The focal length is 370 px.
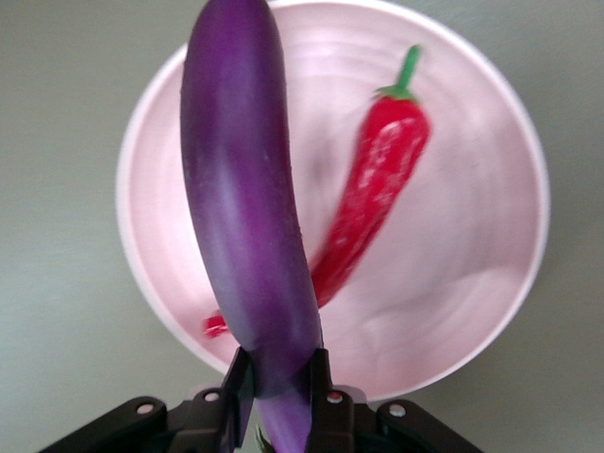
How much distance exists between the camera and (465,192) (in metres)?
0.171

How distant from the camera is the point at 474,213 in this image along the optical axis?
173mm

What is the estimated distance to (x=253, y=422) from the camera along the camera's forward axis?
25.0 centimetres

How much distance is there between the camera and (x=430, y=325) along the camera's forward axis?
19.3 cm

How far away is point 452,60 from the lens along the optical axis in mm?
142

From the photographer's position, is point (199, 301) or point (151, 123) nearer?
point (151, 123)

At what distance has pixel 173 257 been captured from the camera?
199 mm

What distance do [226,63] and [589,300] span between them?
207 mm

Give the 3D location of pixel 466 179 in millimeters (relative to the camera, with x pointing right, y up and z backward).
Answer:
(75, 24, -169)

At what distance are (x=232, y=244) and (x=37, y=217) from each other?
176mm

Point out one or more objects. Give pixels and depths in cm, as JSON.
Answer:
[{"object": "purple eggplant", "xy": [245, 208], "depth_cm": 11.3}, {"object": "pale pink plate", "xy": [472, 245], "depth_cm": 17.8}, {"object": "red chili pepper", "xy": [373, 203], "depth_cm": 16.7}]

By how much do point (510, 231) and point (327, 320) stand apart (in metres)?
0.104

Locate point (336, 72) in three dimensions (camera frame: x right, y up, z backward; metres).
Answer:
(0.014, 0.071, -0.163)

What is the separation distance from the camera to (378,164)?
0.160 m

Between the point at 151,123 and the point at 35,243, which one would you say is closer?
the point at 151,123

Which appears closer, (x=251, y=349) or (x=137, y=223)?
(x=251, y=349)

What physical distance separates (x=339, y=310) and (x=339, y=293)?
0.036 feet

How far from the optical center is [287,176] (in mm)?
121
